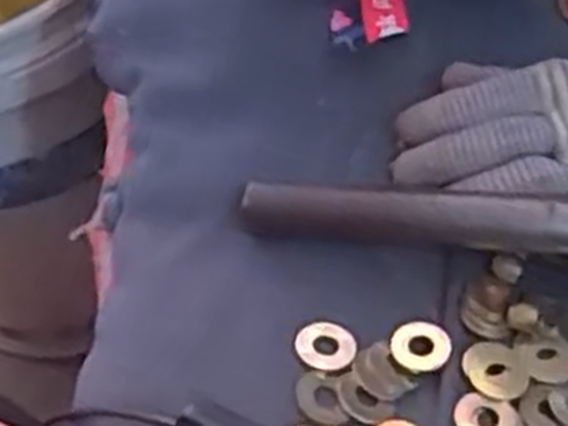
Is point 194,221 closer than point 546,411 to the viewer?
No

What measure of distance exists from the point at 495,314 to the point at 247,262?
0.109m

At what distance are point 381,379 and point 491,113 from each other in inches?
5.21

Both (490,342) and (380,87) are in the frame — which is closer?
(490,342)

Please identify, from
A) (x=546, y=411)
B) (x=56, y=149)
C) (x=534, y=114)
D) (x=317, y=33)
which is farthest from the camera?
(x=56, y=149)

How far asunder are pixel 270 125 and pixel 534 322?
151 millimetres

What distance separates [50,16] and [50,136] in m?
0.108

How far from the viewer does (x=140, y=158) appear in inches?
19.61

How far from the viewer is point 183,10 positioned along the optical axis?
54.2cm

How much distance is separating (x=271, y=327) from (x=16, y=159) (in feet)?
1.261

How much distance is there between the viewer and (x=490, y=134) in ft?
1.564

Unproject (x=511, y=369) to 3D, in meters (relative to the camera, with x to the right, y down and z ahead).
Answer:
(0.094, 0.064, 0.438)

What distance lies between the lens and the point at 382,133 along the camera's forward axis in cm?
50.0

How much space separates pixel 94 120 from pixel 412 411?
0.405 m

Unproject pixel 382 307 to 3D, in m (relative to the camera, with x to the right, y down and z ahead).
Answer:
(0.043, 0.040, 0.458)

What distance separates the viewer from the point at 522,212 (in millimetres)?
444

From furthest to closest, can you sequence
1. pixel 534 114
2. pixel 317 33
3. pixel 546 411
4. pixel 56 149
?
pixel 56 149
pixel 317 33
pixel 534 114
pixel 546 411

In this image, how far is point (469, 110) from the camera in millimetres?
481

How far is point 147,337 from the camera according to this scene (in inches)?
17.30

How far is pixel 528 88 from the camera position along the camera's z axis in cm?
47.6

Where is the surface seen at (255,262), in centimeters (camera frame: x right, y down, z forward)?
(-1.2, 2.1, 46.9)

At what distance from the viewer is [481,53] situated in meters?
0.524
